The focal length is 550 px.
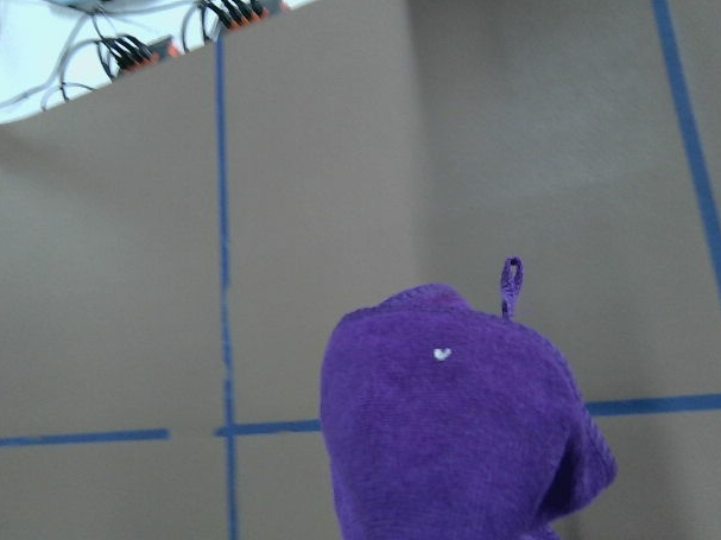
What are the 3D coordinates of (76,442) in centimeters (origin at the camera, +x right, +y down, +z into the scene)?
(-29.8, 18.1, 57.2)

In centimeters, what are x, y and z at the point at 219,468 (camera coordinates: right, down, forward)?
(-12.8, 18.0, 49.5)

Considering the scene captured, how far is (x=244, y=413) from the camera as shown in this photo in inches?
19.45

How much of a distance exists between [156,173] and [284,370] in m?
0.27

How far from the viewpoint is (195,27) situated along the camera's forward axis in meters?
0.74

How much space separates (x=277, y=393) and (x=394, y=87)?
29.0cm

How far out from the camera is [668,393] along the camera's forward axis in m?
0.36

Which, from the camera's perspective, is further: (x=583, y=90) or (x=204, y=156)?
(x=204, y=156)

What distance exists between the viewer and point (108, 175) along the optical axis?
618 mm

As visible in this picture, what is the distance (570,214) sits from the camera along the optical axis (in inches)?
16.10

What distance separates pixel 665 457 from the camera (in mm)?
359

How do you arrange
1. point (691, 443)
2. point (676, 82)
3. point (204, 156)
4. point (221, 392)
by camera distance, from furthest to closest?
point (204, 156)
point (221, 392)
point (676, 82)
point (691, 443)

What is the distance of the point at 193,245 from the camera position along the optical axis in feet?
1.81

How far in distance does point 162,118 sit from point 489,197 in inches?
14.74

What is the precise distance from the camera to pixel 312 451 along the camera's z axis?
0.46 m

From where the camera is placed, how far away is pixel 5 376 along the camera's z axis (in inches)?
25.02

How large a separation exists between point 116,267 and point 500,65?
434 millimetres

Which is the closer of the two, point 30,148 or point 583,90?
point 583,90

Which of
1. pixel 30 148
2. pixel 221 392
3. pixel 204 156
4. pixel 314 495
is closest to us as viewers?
pixel 314 495

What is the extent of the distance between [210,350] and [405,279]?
20.4 cm

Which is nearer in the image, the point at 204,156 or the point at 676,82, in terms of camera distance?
the point at 676,82

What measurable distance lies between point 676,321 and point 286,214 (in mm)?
326

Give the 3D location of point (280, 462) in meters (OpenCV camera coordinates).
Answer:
(-0.068, 0.166, 0.471)
